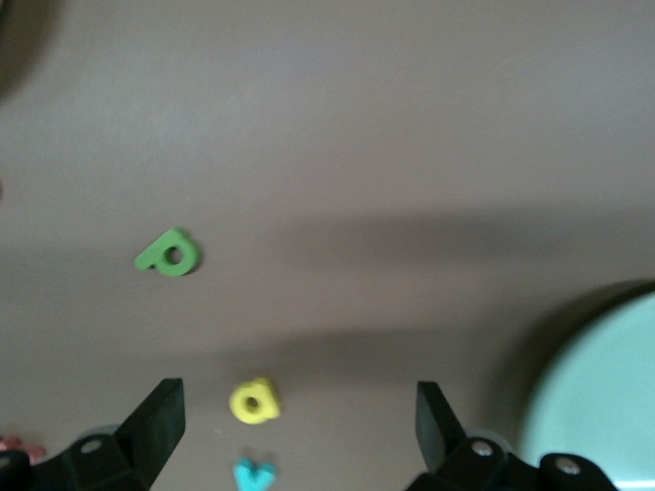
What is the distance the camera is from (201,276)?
0.759 feet

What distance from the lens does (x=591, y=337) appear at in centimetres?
22.1

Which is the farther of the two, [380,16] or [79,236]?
[79,236]

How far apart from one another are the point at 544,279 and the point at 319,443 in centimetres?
17.0

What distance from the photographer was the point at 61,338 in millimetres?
239

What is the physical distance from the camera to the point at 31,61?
21.0 cm

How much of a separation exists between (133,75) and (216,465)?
241 mm

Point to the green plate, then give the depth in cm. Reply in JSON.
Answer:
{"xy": [604, 399], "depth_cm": 23.4}

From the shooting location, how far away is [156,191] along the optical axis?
0.222m

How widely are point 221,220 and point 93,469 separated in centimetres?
14.5

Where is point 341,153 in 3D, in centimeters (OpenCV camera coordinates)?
(0.6, -5.1, 21.6)

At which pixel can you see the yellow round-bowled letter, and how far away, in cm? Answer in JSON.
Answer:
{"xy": [256, 400], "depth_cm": 24.6}

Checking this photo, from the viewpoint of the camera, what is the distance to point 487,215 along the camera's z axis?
0.221 metres

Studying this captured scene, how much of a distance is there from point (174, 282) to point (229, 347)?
2.00 inches

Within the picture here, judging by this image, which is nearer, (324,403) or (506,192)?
(506,192)

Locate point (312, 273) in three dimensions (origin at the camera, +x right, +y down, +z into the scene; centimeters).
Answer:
(-1.0, 1.5, 23.0)

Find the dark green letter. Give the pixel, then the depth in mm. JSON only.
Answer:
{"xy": [167, 255], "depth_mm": 225}

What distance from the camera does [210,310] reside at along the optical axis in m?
0.235

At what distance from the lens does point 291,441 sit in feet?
0.823
